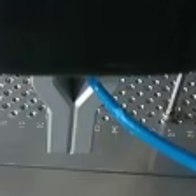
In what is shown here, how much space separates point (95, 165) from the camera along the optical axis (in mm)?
540

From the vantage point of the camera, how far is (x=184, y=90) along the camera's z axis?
0.629 metres

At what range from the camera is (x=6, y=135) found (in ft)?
1.813

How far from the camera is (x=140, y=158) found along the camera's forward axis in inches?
21.75
